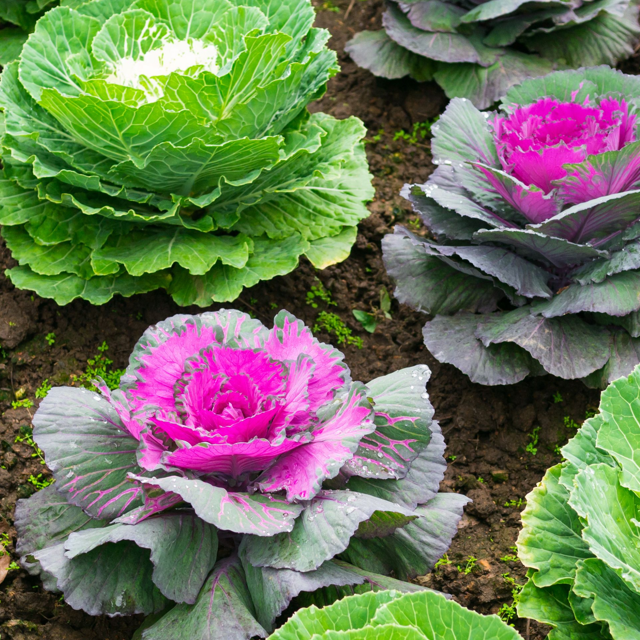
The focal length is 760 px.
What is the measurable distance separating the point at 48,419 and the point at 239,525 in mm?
721

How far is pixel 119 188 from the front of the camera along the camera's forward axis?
10.3 feet

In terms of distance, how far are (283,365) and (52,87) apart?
1.82 meters

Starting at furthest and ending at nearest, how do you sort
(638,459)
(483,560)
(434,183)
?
(434,183)
(483,560)
(638,459)

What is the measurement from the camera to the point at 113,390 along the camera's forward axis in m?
2.98

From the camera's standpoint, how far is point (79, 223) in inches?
130

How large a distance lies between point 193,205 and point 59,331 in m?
0.82

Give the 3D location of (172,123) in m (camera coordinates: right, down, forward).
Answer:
(-0.55, -0.74, 2.84)

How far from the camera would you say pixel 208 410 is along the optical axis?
2.18m

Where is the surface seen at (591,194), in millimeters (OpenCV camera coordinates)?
(1058, -488, 2945)

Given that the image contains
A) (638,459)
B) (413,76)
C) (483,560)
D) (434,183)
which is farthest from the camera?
(413,76)

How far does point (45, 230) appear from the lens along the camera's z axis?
10.7 feet

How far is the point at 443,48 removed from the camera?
13.7 ft

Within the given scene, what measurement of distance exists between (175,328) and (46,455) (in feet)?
1.73

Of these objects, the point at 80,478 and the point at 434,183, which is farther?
the point at 434,183

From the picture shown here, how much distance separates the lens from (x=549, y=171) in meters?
2.98

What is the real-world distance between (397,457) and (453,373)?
46.1 inches

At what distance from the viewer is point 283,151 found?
124 inches

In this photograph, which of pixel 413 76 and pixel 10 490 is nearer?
pixel 10 490

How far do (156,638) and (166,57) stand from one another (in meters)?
2.31

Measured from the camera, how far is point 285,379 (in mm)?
2234

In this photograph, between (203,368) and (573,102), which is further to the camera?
(573,102)

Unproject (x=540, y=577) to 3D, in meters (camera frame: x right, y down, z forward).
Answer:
(0.60, 0.70, 2.07)
